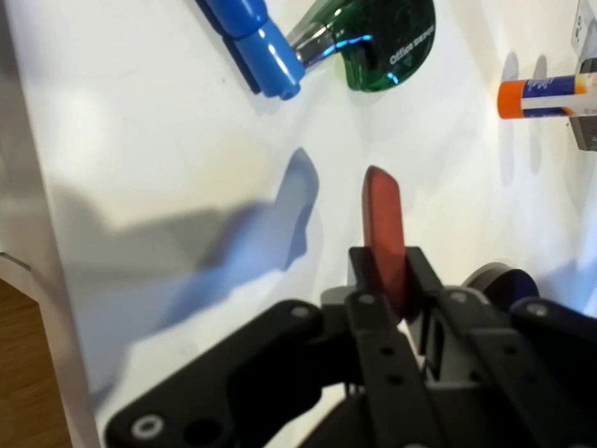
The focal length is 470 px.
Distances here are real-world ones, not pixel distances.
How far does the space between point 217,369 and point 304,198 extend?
0.390 feet

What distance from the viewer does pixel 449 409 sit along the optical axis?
8.9 cm

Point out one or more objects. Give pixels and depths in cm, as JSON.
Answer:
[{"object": "eraser", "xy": [382, 219], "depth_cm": 16.3}]

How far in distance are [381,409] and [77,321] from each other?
0.103 meters

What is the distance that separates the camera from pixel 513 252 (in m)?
0.406

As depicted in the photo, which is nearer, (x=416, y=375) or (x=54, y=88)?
(x=416, y=375)

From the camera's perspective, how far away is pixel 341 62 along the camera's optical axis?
21.4cm

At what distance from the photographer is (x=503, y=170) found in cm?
36.5

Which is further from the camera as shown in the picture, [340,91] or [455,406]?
[340,91]

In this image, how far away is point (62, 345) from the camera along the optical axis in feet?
0.515

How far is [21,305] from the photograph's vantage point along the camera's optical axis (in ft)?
2.700

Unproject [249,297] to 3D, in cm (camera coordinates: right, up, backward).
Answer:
(-2.0, -3.0, -19.2)

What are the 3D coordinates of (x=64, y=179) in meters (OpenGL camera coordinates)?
(-0.067, 0.013, -0.135)

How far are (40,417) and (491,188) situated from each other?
88.9 cm

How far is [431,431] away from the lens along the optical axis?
7.3cm

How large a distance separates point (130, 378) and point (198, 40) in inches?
4.58

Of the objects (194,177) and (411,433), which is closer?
(411,433)

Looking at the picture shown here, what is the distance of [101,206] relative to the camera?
0.471ft
